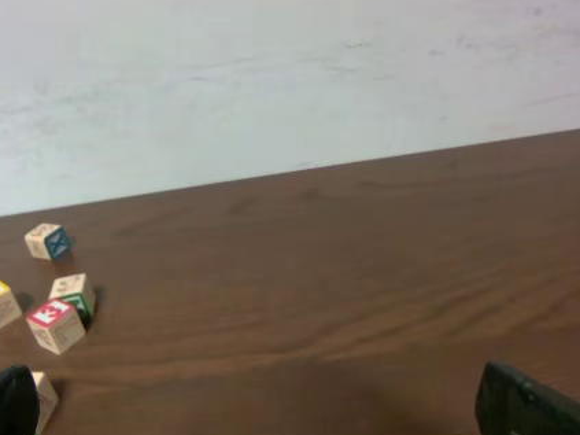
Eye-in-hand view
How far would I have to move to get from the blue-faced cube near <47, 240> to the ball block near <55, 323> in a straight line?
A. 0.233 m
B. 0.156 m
B
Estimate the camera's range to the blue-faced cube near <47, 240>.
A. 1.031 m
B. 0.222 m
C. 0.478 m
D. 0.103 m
C
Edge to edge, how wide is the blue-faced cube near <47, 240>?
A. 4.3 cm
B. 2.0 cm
A
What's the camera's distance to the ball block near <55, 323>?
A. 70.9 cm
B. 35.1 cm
B
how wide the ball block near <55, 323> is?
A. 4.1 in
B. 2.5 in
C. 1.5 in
C
